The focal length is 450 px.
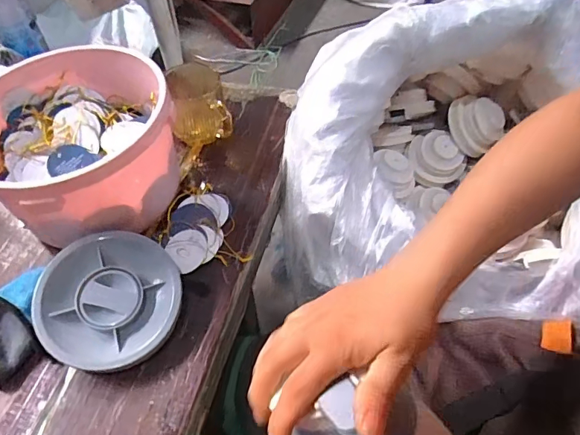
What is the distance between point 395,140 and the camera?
66.2 centimetres

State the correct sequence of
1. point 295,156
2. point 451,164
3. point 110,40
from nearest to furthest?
point 295,156, point 451,164, point 110,40

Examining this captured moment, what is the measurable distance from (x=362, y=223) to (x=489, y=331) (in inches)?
6.83

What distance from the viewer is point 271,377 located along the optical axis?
0.311 m

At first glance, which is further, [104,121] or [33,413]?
[104,121]

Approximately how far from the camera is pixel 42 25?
5.574 ft

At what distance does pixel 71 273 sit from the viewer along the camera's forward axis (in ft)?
1.455

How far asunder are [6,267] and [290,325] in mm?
372

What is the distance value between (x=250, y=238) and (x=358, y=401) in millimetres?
281

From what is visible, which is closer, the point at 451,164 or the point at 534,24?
the point at 534,24

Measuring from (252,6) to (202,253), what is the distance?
5.768 ft

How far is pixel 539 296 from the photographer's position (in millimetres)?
524

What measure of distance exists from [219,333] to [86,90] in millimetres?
347

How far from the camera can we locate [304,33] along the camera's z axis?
2.041 m

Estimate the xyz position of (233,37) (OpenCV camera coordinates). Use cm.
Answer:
(-26.5, -84.0, 210.8)

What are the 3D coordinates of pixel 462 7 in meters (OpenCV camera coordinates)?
(0.195, -0.238, 0.519)

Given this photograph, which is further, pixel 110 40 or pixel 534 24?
pixel 110 40

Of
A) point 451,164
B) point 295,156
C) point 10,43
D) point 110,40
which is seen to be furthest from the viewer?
point 110,40

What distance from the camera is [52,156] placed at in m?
0.505

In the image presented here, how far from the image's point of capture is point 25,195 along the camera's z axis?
400 millimetres

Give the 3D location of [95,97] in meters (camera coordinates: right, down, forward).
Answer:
(-0.244, -0.150, 0.560)

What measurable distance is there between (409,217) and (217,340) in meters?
0.254

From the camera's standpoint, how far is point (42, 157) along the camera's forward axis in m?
0.504
